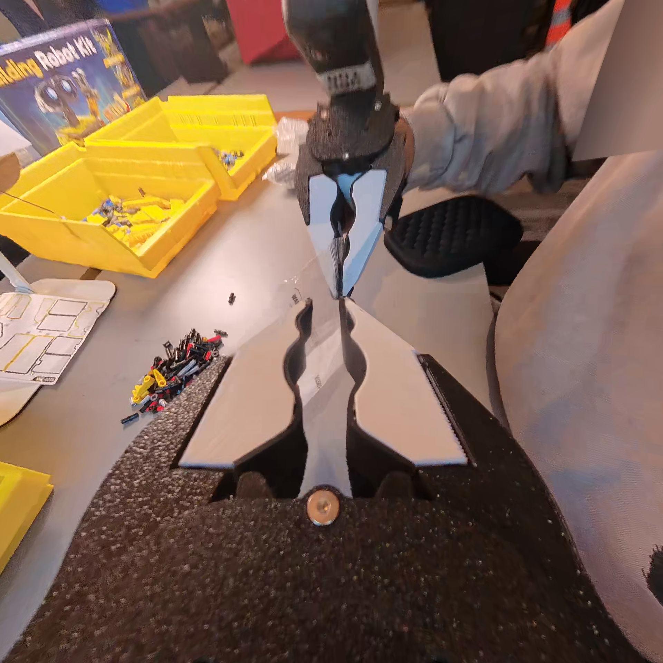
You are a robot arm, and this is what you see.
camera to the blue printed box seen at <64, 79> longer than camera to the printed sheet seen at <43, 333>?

yes

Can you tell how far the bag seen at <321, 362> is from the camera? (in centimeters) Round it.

Somewhere near 31 centimeters.

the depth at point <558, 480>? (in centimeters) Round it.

It's roughly 20 centimeters from the lens.

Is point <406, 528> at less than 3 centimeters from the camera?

no

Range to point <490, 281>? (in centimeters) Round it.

About 44 centimeters from the camera.

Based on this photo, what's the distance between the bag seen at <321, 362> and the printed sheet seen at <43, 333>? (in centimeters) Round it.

Roughly 37 centimeters in a straight line.

